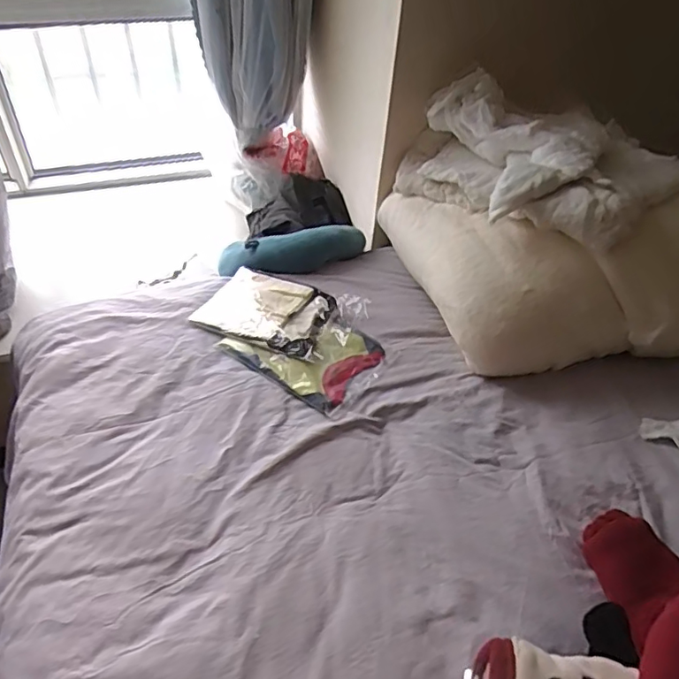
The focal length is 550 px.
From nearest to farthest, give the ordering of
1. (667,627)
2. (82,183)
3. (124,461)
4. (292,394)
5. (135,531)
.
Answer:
1. (667,627)
2. (135,531)
3. (124,461)
4. (292,394)
5. (82,183)

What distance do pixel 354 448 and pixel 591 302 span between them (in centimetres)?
50.2

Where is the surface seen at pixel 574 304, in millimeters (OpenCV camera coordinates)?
(428, -64, 1010)

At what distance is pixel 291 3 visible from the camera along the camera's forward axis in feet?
5.076

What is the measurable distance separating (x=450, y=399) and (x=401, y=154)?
24.90 inches

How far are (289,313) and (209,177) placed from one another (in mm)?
1031

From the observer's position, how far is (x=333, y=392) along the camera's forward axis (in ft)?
3.361

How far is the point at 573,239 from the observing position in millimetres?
983

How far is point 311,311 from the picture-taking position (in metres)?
1.166

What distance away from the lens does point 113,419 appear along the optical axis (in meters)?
0.965

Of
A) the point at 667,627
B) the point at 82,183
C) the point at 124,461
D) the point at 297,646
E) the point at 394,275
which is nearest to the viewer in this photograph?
the point at 667,627

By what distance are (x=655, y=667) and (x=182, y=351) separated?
2.902 feet

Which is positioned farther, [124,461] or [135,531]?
[124,461]

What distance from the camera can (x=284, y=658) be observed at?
2.284 feet

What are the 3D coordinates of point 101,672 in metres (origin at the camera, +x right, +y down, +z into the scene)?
(-0.291, 0.406, 0.677)

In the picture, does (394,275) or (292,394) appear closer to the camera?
(292,394)

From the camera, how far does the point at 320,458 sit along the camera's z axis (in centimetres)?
92.6

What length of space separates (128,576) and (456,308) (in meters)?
0.703

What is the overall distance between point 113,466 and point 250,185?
3.620 feet

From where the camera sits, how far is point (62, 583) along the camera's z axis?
0.762m

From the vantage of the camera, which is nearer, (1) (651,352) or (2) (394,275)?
(1) (651,352)

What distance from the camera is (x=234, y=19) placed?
1.506m

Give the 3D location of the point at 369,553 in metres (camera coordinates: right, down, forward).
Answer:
(0.043, 0.312, 0.811)
